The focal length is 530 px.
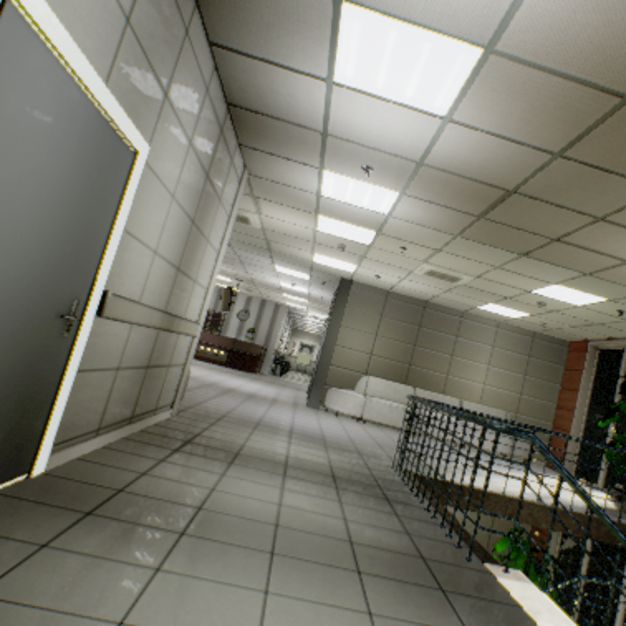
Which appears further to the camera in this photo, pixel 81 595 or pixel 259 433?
pixel 259 433

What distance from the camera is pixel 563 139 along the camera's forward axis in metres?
4.02

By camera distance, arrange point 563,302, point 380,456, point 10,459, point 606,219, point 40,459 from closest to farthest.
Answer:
point 10,459 < point 40,459 < point 606,219 < point 380,456 < point 563,302

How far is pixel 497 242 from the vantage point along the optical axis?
276 inches

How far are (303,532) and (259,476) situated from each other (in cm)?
132

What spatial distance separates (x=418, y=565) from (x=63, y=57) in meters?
3.36

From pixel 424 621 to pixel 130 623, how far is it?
1357mm

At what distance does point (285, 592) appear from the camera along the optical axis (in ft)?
8.37

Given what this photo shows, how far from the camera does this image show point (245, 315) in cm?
2509

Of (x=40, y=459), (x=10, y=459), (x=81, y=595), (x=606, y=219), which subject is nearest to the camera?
(x=81, y=595)

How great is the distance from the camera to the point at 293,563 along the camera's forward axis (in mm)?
2918

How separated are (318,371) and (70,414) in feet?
31.0

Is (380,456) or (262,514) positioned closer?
(262,514)

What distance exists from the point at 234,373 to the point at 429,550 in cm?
1597

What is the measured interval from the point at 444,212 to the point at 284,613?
5.20m

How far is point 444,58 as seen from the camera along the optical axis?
139 inches

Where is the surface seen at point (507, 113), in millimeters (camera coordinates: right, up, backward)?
(1511, 1538, -3912)

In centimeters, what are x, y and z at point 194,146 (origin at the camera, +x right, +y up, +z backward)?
(-99, 145, -475)

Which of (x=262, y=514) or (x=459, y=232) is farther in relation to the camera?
(x=459, y=232)

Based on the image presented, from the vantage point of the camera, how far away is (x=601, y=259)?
643 centimetres

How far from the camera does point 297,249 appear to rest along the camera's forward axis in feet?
37.2

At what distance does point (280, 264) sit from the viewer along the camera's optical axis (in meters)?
13.8

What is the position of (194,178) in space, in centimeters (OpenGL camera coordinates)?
(-105, 124, -501)
